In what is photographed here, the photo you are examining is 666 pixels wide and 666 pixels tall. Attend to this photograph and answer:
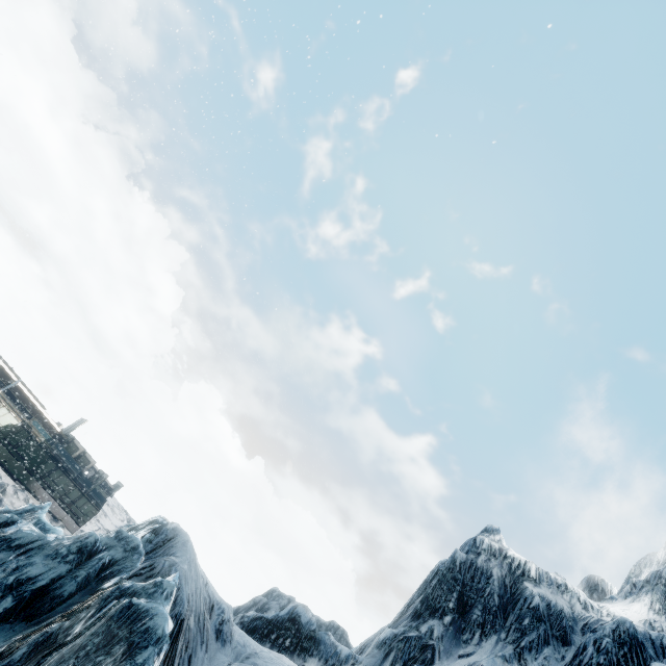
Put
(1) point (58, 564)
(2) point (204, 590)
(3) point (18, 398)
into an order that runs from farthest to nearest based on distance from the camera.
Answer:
(3) point (18, 398) > (2) point (204, 590) > (1) point (58, 564)

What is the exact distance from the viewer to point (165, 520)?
31.8ft

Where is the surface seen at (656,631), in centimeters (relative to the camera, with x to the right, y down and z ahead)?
(1616, 1491, 1666)

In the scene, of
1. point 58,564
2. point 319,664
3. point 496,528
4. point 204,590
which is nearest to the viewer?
point 58,564

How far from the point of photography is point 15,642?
5078 mm

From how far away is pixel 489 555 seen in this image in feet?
70.9

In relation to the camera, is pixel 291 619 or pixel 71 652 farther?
pixel 291 619

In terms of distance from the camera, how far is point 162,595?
5926 millimetres

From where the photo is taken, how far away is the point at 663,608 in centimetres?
1838

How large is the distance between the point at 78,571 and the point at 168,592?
1977 mm

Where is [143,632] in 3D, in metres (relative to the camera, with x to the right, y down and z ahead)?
(-2.89, 4.55, 5.06)

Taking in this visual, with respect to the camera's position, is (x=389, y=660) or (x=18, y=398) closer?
(x=389, y=660)

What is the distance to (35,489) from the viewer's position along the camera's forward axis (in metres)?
29.5

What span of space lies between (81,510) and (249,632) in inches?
1017

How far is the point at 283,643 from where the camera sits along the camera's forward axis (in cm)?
1546

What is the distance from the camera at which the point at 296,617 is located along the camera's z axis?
1650cm

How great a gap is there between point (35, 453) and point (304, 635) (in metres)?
29.0

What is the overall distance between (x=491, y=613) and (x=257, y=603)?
2885cm

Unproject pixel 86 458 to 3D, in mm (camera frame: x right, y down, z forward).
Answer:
(-25036, 12756, 33875)

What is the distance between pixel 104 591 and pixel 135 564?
1.63 meters

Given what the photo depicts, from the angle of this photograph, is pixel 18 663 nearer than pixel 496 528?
Yes

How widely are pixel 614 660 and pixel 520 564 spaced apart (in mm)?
7516

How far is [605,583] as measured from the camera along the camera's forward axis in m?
29.0
